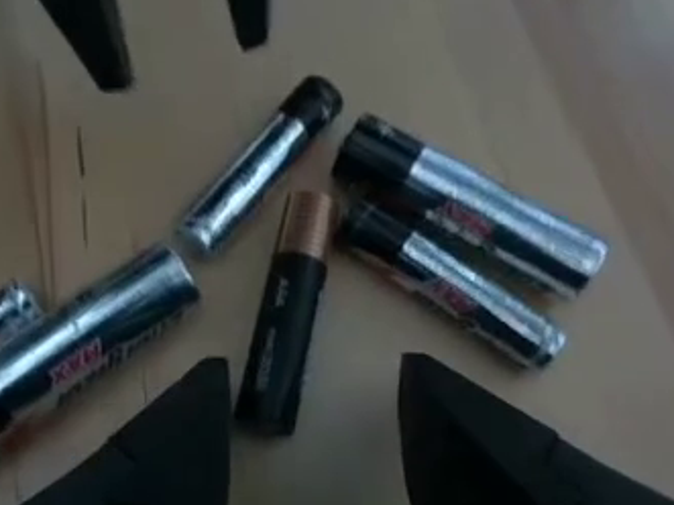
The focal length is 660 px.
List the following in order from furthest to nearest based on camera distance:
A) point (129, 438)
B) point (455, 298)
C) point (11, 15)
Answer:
1. point (11, 15)
2. point (455, 298)
3. point (129, 438)

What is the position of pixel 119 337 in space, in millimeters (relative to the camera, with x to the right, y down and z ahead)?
(-36, 14, 105)

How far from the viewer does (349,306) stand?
4.87 inches

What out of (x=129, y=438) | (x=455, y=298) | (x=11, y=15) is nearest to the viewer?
(x=129, y=438)

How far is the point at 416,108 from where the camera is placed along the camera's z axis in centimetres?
14.5

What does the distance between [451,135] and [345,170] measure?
2.8 cm

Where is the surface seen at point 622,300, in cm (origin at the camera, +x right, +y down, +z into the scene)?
(5.2, 0.9, 13.2)

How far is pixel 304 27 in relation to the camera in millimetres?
150

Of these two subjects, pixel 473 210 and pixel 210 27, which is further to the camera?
pixel 210 27

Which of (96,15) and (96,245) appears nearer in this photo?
(96,15)

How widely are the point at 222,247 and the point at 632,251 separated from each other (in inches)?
3.10

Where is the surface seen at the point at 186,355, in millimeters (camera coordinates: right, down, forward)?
(-27, 18, 115)

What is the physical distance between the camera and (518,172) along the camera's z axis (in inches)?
5.57

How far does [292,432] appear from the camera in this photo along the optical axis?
0.112m

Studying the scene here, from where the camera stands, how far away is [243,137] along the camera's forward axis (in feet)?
0.444

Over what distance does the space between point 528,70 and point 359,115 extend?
0.040 m

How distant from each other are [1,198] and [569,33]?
0.129m

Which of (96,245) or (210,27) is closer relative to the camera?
(96,245)

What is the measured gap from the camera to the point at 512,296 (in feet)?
0.399

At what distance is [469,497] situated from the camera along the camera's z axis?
77mm

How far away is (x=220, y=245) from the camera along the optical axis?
0.393 feet

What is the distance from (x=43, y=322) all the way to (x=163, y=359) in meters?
0.022

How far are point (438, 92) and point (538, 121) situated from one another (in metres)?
0.021
